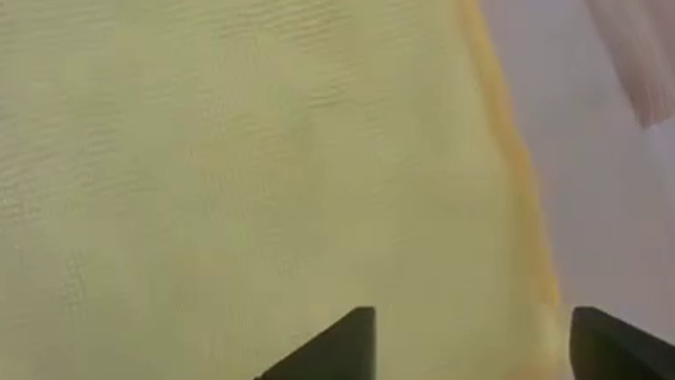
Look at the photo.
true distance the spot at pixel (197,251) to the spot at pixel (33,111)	5.0 centimetres
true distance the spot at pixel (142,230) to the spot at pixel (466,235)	8.3 centimetres
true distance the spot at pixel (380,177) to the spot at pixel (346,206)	1.2 centimetres
